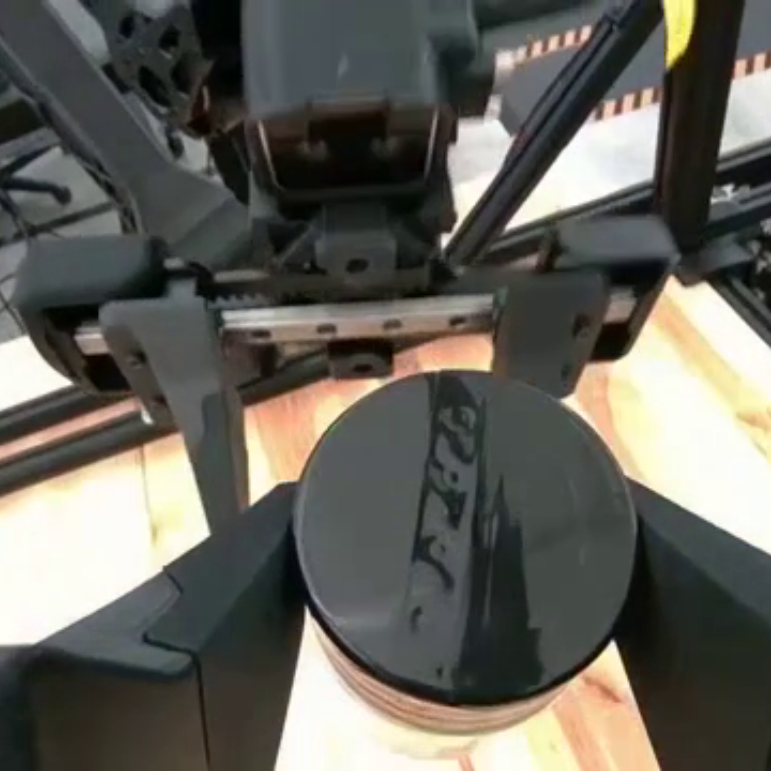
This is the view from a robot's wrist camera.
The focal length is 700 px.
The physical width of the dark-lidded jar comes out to 42 millimetres.
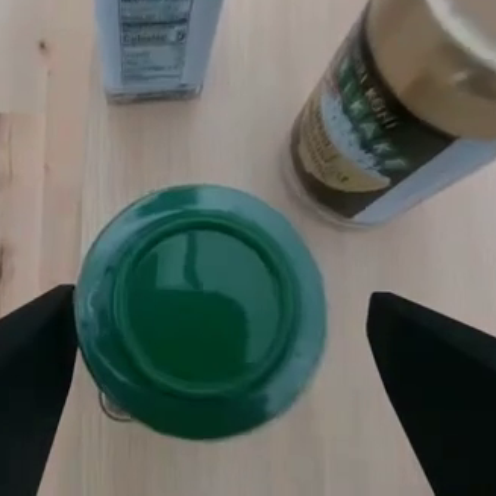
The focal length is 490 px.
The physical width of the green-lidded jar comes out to 44 millimetres.
